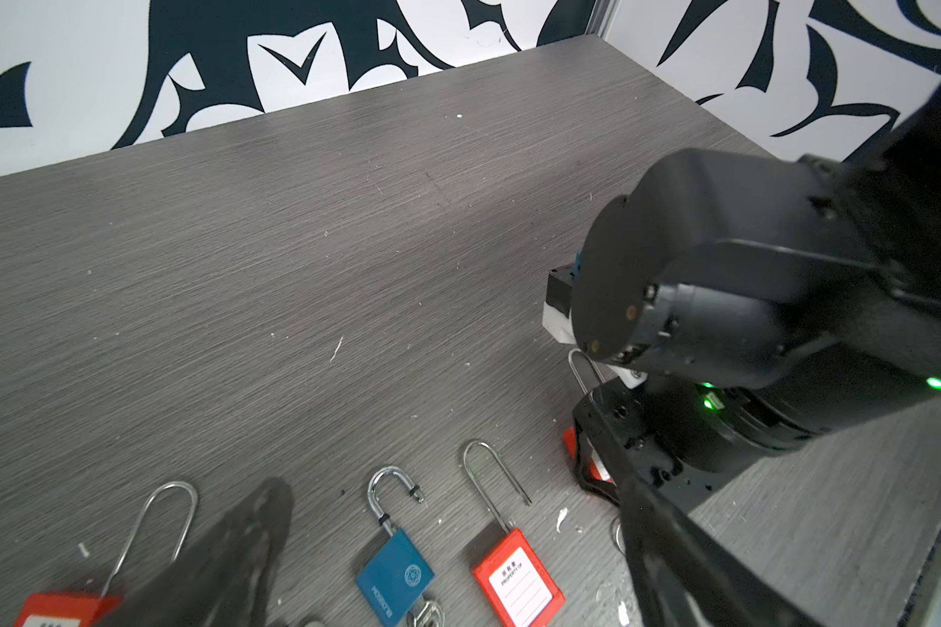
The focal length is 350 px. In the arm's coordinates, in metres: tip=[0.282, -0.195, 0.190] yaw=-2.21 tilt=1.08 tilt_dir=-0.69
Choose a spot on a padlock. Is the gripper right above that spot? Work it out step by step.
Padlock: pixel (523, 593)
Spot straight below the gripper: (424, 539)
Error right in the picture ≈ 0.060 m
Error up in the picture ≈ -0.027 m
Picture right, in the arm's axes = (cos(yaw), sin(yaw)) = (cos(-2.21), sin(-2.21)) = (-0.597, -0.803)
Picture up, in the arm's axes = (-sin(yaw), cos(yaw)) = (0.803, -0.597)
Move = error right * picture right + error up * picture up = 0.060 * (-0.597, -0.803) + (-0.027) * (0.803, -0.597) = (-0.058, -0.032) m
Target = tip + move = (0.282, -0.195) + (-0.058, -0.032) = (0.224, -0.227) m
Distance to move = sqrt((-0.058)^2 + (-0.032)^2) = 0.066 m
Lined up (within 0.02 m)? 0.066 >= 0.02, so no
